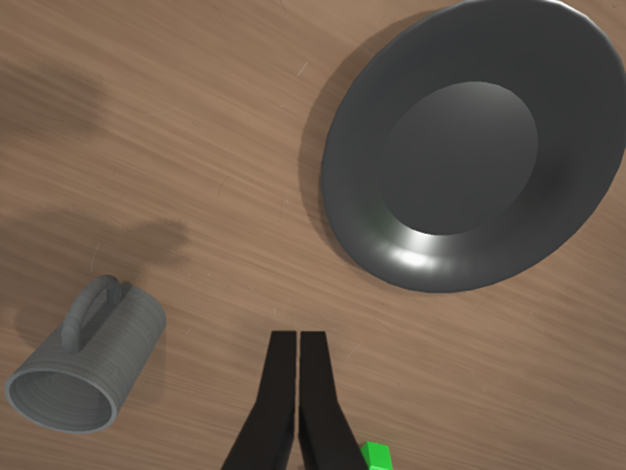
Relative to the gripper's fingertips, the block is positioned 83 mm right, 320 mm down and 117 mm forward.
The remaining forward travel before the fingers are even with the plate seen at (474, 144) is 136 mm.
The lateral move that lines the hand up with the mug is 140 mm left.
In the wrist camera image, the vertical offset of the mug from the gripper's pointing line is 85 mm down.
